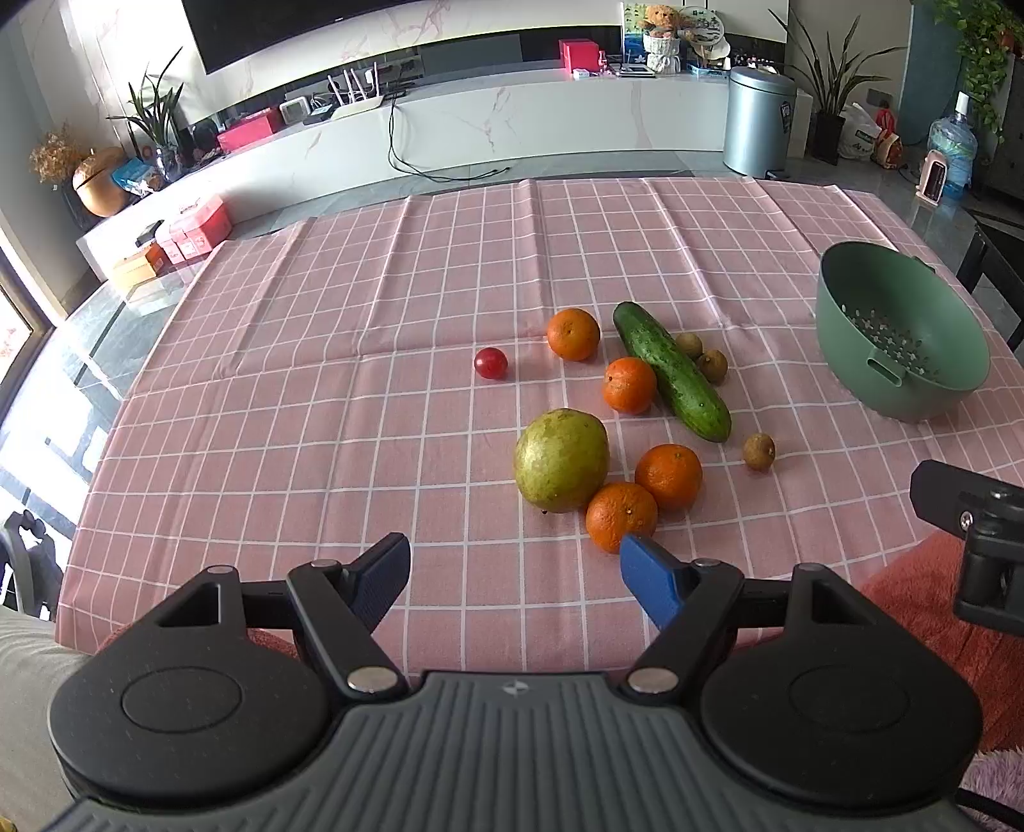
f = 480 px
<question>Suppose the cucumber stays put and the small red tomato at 492,362 gets nudged toward it. Seen from the camera, does the small red tomato at 492,362 slide left or right?</question>
<answer>Right</answer>
<question>To give the small red tomato at 492,362 more sideways clearance from the cucumber, which way should the small red tomato at 492,362 be slid in the image, left or right?</question>
<answer>Left</answer>
<question>If I push the pink checked cloth at 311,408 from its right side, will it move away from the centre or toward the centre of the photo?</question>
<answer>Away from the centre</answer>
